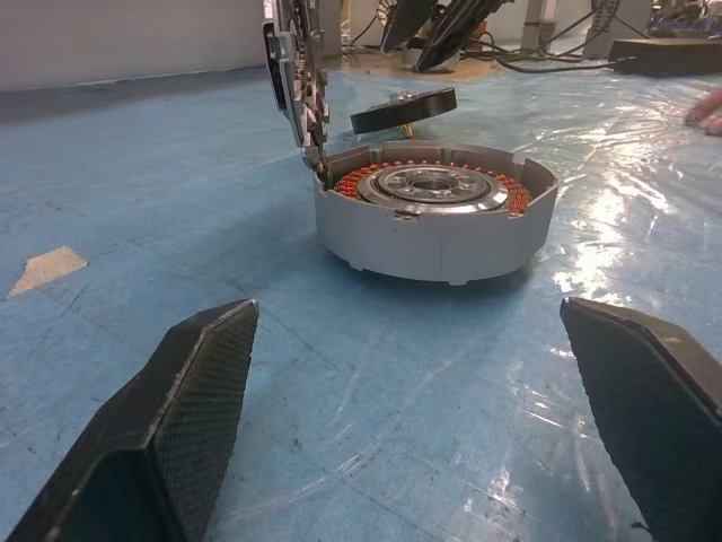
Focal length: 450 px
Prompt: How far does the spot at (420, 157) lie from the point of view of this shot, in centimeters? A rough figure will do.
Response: The camera is 23 cm from the spot at (420, 157).

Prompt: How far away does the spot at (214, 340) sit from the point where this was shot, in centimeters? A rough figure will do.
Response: The camera is 8 cm from the spot at (214, 340).

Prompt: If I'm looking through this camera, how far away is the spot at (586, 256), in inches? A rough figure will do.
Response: 8 in from the camera.

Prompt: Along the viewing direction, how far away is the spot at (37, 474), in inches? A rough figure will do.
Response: The depth is 4 in.

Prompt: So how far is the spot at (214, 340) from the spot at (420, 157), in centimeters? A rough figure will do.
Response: Roughly 17 cm in a straight line.

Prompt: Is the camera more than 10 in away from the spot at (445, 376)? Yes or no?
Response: no

